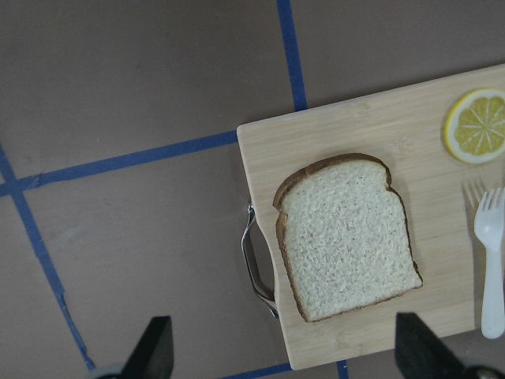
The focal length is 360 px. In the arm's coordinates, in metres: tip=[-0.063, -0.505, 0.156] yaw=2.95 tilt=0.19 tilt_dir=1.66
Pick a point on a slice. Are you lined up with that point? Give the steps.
Slice: pixel (474, 130)
Going straight down, the gripper lands at: (259, 214)
Gap right in the image ≈ 0.168 m
Gap up in the image ≈ 0.064 m
Image right, in the arm's axes = (cos(yaw), sin(yaw)) = (cos(2.95), sin(2.95)) = (-0.982, 0.190)
Image up, in the arm's axes = (-sin(yaw), cos(yaw)) = (-0.190, -0.982)
Move = gap right × image right + gap up × image up = 0.168 × (-0.982, 0.190) + 0.064 × (-0.190, -0.982) = (-0.177, -0.031) m
Target = tip + move = (-0.063, -0.505) + (-0.177, -0.031) = (-0.240, -0.536) m
Distance to move = √((-0.177)² + (-0.031)²) = 0.180 m
Lined up (within 0.02 m)? 0.180 ≥ 0.02, so no
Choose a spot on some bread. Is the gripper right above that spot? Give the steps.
Bread: pixel (342, 233)
Going straight down, the gripper lands at: (259, 214)
Gap right in the image ≈ 0.070 m
Gap up in the image ≈ -0.019 m
Image right, in the arm's axes = (cos(yaw), sin(yaw)) = (cos(2.95), sin(2.95)) = (-0.982, 0.190)
Image up, in the arm's axes = (-sin(yaw), cos(yaw)) = (-0.190, -0.982)
Move = gap right × image right + gap up × image up = 0.070 × (-0.982, 0.190) + (-0.019) × (-0.190, -0.982) = (-0.065, 0.032) m
Target = tip + move = (-0.063, -0.505) + (-0.065, 0.032) = (-0.128, -0.473) m
Distance to move = √((-0.065)² + 0.032²) = 0.072 m
Lined up (within 0.02 m)? 0.072 ≥ 0.02, so no
